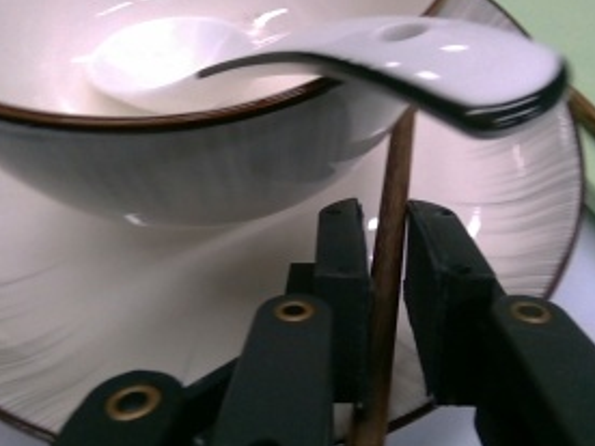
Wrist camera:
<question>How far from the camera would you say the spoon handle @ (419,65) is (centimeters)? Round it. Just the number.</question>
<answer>5</answer>
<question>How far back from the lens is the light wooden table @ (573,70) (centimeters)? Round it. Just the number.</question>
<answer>Light wooden table not found.</answer>
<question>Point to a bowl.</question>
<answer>(147,136)</answer>
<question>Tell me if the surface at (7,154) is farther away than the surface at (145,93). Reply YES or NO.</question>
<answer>NO.</answer>
